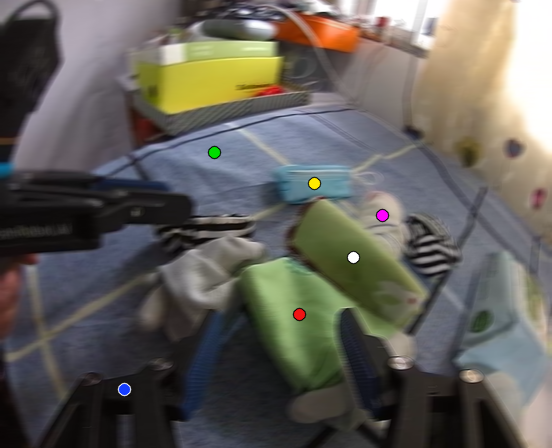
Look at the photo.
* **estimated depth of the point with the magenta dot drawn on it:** 19.8 centimetres.
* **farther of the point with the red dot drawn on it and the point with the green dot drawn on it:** The point with the green dot drawn on it.
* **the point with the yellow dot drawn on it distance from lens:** 24.6 centimetres.
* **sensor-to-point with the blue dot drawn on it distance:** 5.8 centimetres.
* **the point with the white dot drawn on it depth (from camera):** 16.3 centimetres.
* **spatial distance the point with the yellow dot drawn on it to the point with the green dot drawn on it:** 13.8 centimetres.
